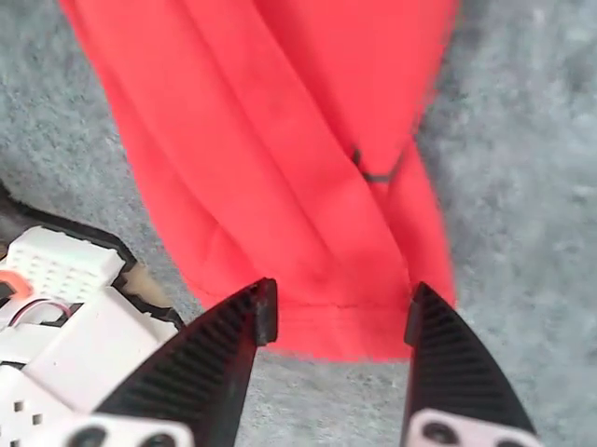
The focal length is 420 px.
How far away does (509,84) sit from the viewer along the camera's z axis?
0.118 m

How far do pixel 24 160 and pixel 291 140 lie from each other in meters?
0.143

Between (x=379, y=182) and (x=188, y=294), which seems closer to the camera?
(x=379, y=182)

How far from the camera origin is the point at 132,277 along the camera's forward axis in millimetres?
239

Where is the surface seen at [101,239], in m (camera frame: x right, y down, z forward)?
(-0.106, 0.008, 0.218)

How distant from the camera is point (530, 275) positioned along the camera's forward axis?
0.153m

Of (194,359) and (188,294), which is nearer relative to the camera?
(194,359)

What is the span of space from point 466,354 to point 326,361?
136 millimetres

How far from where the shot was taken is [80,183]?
19.7cm

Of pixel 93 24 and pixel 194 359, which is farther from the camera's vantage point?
pixel 93 24

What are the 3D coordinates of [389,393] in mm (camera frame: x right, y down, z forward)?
(43, 90, 223)

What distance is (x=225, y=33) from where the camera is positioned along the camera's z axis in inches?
4.91

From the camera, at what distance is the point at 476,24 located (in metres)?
0.112

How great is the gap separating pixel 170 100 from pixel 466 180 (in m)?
0.101

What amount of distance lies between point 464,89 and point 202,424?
11.0 cm

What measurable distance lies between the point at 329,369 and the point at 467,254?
109 millimetres

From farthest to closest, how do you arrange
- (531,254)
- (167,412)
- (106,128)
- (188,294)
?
(188,294) > (106,128) > (531,254) > (167,412)

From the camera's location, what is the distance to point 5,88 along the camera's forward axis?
176 mm

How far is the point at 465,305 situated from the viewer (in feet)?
0.561

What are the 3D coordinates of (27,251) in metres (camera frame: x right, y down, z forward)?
(-0.146, 0.015, 0.220)

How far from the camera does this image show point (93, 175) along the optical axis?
0.192m

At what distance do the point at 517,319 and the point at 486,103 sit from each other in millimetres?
91

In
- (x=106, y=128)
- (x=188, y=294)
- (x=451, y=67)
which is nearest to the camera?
(x=451, y=67)
